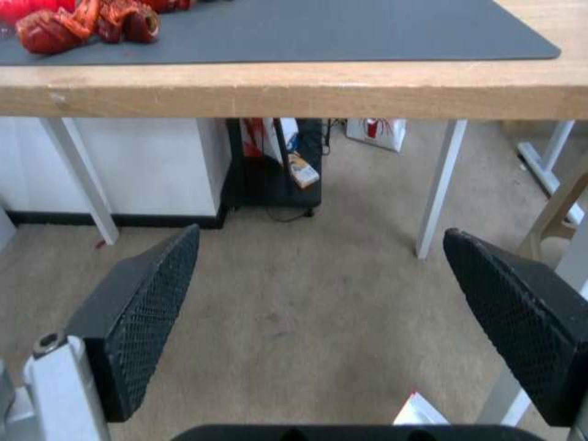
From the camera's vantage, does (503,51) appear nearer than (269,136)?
Yes

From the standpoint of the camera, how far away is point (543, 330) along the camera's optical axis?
0.243 ft

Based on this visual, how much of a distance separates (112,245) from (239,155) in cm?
57.4

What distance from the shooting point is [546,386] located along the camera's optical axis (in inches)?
2.94

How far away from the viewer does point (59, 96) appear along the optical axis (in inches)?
9.67

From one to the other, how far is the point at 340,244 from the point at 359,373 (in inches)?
15.85

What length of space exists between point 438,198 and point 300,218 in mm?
529

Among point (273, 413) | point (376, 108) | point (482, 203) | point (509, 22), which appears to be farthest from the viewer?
point (482, 203)

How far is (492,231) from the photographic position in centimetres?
118.5

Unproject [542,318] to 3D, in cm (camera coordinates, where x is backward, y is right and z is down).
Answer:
(-7.4, 6.2, 1.8)

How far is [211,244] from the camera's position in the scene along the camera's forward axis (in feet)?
3.813

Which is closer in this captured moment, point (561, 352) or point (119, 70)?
point (561, 352)

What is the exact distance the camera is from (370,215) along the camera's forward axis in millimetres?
1247

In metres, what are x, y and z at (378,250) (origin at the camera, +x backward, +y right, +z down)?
(-1.132, 0.313, 0.080)

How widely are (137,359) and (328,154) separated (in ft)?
4.877

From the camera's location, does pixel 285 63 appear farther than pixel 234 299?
No

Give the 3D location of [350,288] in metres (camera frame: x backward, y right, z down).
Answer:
(-1.025, 0.186, 0.172)

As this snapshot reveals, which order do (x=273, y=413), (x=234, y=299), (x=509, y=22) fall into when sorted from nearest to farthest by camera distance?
(x=509, y=22), (x=273, y=413), (x=234, y=299)

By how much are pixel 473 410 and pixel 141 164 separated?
3.939 feet

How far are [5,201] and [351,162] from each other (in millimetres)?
1506

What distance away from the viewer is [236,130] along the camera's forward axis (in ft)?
3.653

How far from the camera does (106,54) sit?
0.273m

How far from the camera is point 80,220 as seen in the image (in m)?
1.224
